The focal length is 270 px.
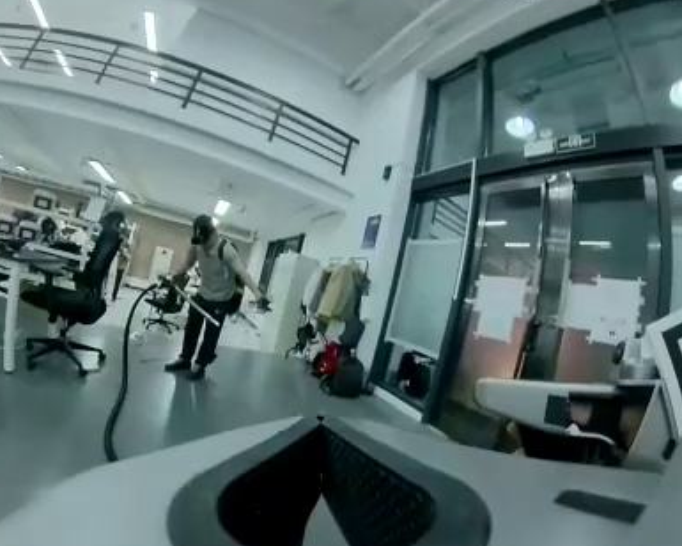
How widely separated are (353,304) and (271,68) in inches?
159.59

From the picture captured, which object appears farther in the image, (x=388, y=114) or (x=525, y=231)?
(x=388, y=114)

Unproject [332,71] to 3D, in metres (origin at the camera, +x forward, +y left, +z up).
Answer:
(4.375, 0.100, 3.782)

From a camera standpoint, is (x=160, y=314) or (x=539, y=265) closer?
(x=539, y=265)

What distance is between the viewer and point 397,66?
3.81m

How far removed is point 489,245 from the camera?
252.8cm

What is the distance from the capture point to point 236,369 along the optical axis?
2.80m

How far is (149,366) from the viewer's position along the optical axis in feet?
6.96

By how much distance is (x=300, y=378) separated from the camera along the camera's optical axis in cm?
310.5

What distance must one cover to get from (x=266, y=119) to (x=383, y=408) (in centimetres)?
430.6

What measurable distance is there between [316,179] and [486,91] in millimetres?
2694

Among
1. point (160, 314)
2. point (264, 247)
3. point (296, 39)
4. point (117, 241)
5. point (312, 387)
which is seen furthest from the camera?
point (264, 247)

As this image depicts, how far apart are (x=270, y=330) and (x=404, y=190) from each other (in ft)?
10.63

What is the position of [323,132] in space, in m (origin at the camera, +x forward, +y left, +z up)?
(4.274, 0.271, 2.411)

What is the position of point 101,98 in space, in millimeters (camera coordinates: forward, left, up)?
(2245, 2912, 2254)

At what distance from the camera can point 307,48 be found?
3.96m

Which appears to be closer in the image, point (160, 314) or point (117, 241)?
point (117, 241)

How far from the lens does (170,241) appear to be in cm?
602.6

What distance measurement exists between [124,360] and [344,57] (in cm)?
563.3

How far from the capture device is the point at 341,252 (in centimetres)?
416.6

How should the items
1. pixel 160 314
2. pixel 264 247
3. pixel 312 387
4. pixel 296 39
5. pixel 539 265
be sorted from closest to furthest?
pixel 539 265
pixel 312 387
pixel 296 39
pixel 160 314
pixel 264 247

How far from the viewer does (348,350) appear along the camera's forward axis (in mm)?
3093

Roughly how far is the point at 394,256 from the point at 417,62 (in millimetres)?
3175
